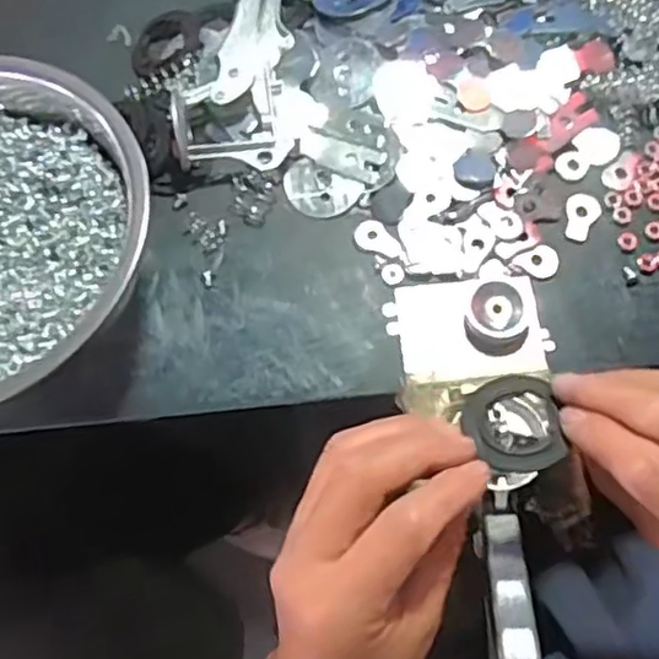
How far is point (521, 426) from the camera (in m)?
0.32
